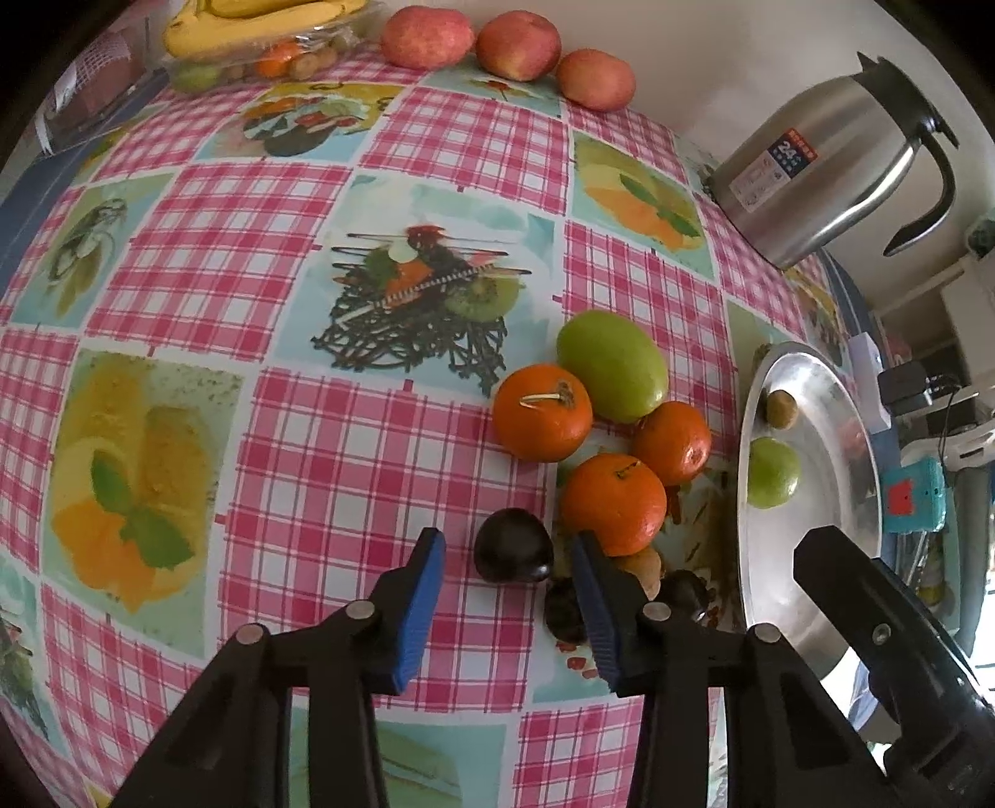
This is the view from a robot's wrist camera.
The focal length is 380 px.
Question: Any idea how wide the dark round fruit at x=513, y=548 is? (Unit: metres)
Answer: 0.027m

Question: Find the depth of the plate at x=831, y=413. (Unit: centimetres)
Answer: 22.7cm

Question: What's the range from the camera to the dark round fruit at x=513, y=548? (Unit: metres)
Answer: 0.125m

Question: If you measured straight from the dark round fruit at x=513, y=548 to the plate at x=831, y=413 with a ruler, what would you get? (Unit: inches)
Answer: 11.3in

